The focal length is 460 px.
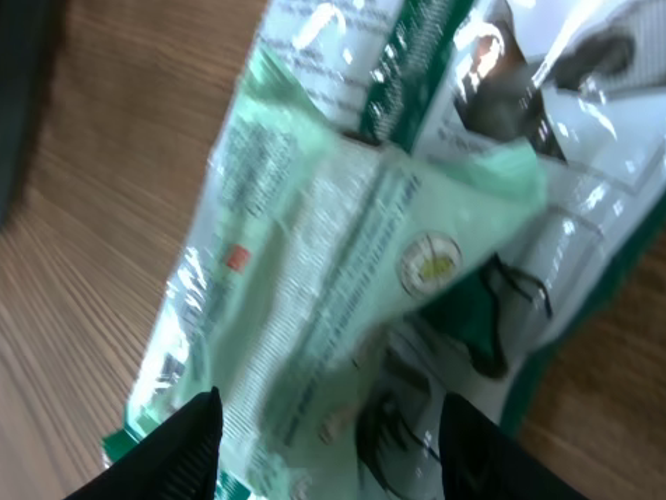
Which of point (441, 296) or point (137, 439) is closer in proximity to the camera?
point (441, 296)

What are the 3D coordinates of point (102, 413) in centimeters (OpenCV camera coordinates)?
(-12.0, 8.5, 23.4)

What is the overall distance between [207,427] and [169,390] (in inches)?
3.47

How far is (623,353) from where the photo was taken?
0.102 metres

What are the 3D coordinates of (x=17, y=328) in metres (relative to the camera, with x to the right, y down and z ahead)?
(-0.212, 0.053, 0.300)

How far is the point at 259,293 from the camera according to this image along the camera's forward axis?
89 millimetres

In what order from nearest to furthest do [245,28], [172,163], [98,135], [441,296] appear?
[441,296] → [245,28] → [172,163] → [98,135]

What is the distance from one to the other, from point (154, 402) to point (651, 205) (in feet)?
0.553

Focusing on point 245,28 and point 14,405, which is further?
point 14,405

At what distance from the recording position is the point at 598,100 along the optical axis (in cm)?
9.3

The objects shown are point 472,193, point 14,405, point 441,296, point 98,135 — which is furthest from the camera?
point 14,405

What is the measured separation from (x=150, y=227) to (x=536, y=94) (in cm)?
17.2

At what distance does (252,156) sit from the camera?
0.308 feet

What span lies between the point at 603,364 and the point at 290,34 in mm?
125

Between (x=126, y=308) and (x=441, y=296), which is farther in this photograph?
(x=126, y=308)

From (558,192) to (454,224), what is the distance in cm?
2.9

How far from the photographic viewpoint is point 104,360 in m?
0.234

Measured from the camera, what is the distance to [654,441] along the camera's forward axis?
0.099 m

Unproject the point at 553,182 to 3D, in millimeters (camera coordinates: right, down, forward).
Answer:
(47, -14, 97)

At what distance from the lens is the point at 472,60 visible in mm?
109

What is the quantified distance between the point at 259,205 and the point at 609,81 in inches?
2.98

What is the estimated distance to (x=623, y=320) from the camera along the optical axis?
0.336 feet

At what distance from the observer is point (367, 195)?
7.9cm
